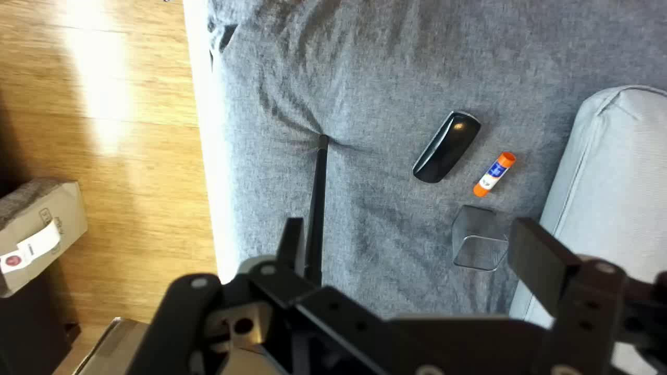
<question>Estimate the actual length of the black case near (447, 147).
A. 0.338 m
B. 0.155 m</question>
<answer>B</answer>
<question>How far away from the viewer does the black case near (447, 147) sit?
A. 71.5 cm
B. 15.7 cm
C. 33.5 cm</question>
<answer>A</answer>
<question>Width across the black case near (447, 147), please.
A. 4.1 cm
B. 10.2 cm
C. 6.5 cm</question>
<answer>C</answer>
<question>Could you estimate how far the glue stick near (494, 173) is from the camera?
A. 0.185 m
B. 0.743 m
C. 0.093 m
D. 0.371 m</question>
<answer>B</answer>
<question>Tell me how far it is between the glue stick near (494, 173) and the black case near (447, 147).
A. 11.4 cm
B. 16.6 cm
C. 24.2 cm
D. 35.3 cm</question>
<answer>A</answer>
